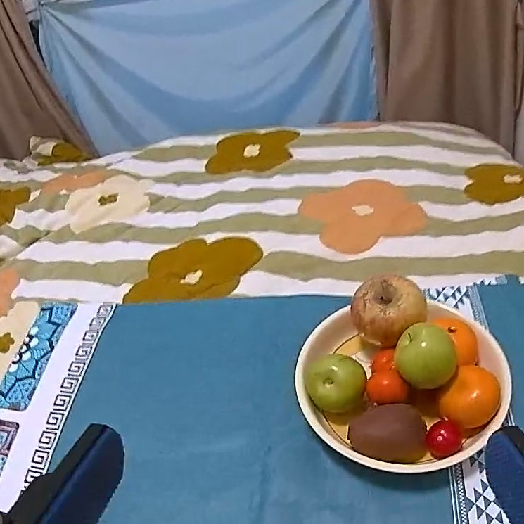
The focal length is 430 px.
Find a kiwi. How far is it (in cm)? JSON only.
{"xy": [387, 430], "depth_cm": 33.1}
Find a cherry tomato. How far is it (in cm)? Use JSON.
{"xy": [387, 386], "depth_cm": 35.2}
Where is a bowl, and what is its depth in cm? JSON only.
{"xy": [336, 335], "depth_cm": 43.9}
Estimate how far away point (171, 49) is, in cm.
135.8
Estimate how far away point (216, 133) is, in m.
1.332
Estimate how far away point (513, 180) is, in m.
0.975
